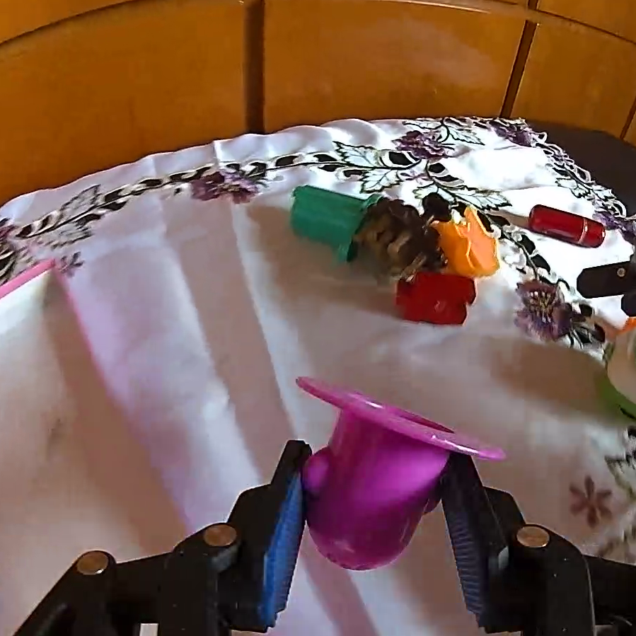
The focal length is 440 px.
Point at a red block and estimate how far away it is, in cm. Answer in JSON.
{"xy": [430, 296], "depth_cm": 26.1}
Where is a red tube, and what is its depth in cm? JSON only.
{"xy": [563, 226], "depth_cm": 34.7}
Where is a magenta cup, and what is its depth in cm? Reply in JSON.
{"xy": [371, 484], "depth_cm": 9.4}
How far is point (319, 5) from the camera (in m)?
0.365
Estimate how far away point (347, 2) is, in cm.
37.4
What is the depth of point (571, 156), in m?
0.490
